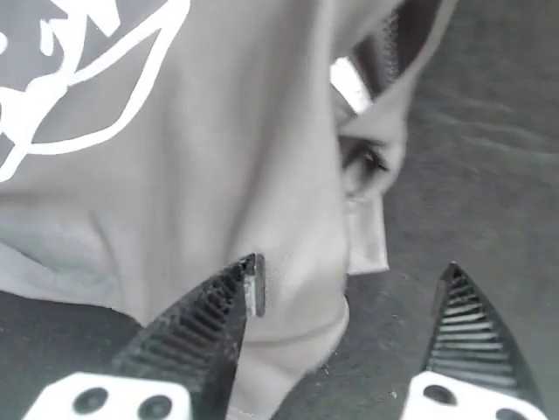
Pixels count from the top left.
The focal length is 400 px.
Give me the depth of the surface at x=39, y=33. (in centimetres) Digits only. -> 14.9
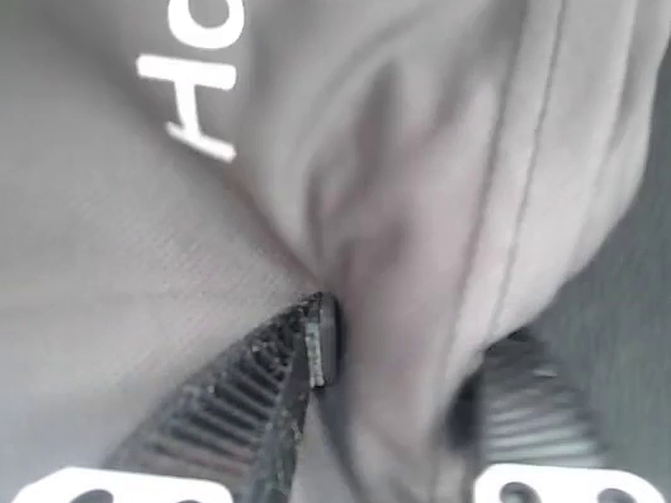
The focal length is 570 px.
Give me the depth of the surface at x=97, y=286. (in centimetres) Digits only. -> 13.2
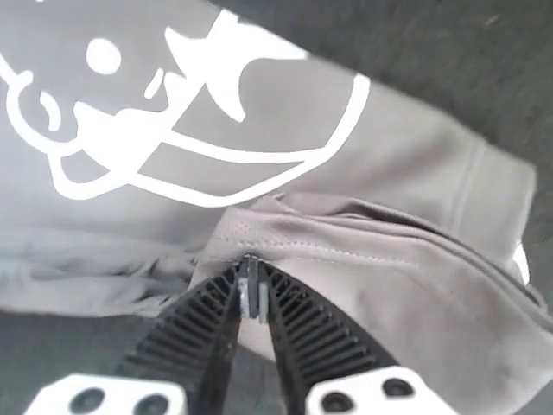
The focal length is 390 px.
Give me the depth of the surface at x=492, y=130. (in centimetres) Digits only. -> 17.5
